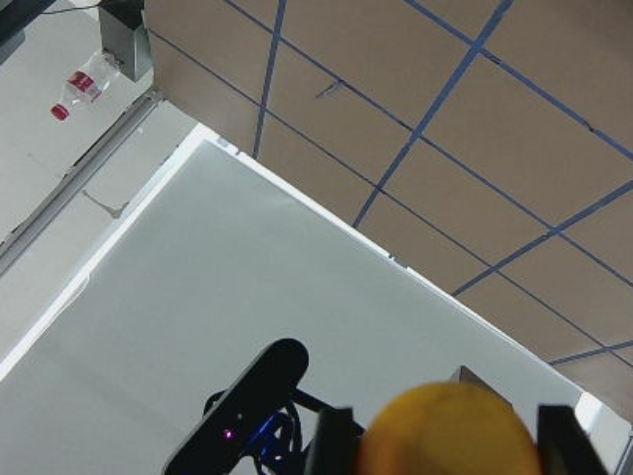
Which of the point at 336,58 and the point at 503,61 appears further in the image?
the point at 336,58

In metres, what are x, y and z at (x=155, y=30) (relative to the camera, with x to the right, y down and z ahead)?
(-0.265, -0.343, 1.219)

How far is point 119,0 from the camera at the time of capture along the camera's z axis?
130.4 cm

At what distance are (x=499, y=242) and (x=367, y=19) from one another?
0.449 metres

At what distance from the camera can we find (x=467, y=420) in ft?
0.480

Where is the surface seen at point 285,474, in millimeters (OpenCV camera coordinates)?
(-13, 108, 345)

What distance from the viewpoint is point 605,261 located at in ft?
3.239

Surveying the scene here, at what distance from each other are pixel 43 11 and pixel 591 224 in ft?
2.981

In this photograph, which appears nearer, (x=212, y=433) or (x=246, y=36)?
(x=212, y=433)

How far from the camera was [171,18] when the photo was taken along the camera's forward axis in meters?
1.145

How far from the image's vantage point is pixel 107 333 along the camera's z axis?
7.954 feet

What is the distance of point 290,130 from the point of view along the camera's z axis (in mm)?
1242

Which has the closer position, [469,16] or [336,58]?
[469,16]

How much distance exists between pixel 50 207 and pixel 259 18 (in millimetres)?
579

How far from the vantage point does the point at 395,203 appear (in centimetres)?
123.7

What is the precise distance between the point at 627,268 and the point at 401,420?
3.011ft

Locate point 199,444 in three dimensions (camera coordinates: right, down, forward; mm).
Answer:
(-53, 95, 353)

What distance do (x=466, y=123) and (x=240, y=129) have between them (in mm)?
570

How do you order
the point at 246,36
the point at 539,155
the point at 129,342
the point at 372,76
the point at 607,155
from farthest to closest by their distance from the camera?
the point at 129,342 > the point at 246,36 > the point at 372,76 > the point at 539,155 > the point at 607,155

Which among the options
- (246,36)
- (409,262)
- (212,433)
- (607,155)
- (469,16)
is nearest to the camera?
(212,433)

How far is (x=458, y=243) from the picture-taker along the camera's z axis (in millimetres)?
1226

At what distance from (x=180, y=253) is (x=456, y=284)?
1.311 m

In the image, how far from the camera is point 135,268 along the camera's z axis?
8.107 ft
